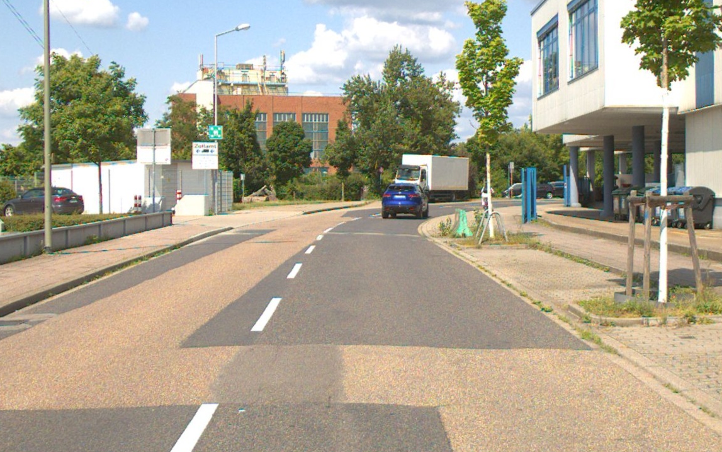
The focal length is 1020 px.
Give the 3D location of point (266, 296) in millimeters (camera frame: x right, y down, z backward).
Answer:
(-1260, 896, -13634)

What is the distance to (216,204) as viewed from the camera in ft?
162

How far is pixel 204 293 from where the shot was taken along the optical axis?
45.9ft

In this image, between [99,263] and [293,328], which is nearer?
[293,328]

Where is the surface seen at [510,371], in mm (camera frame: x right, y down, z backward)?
(1199, 1110, -8194)

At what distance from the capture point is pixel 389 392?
23.8 feet

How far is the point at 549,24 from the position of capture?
50.4 meters

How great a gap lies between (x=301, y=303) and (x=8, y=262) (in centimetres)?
813

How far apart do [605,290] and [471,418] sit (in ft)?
28.4

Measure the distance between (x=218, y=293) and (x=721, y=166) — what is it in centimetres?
2589

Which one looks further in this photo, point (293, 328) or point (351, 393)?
point (293, 328)

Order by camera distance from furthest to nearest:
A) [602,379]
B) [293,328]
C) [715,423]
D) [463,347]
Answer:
[293,328]
[463,347]
[602,379]
[715,423]

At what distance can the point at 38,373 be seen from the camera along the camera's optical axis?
8.14m

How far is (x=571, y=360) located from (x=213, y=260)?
41.7ft

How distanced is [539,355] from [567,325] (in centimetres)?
240

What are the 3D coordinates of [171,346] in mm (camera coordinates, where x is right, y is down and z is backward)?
(-1714, 1037, -9296)

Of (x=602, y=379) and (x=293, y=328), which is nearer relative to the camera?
(x=602, y=379)

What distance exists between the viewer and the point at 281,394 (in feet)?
22.6

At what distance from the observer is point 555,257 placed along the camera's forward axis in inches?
850

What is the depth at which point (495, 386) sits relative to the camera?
7.50 meters

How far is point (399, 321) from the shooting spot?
11292mm

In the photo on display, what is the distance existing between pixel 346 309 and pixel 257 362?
3.52m

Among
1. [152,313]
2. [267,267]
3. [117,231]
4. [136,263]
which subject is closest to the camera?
[152,313]
